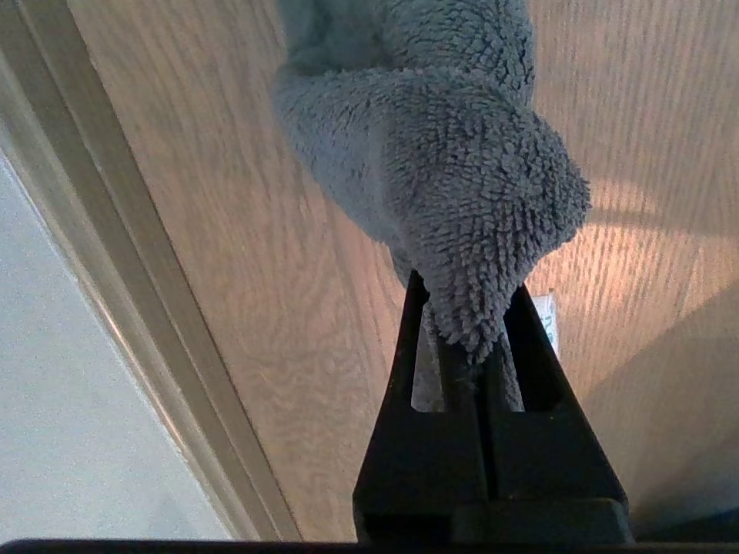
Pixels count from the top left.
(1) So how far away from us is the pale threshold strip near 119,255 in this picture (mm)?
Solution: 310 mm
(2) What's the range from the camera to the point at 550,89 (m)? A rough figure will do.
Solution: 0.27 m
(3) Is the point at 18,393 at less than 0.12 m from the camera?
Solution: No
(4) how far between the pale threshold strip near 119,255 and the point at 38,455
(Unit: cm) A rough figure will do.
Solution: 11 cm
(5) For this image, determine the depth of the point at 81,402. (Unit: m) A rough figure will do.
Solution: 0.30 m
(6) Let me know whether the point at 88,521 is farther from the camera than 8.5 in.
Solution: Yes
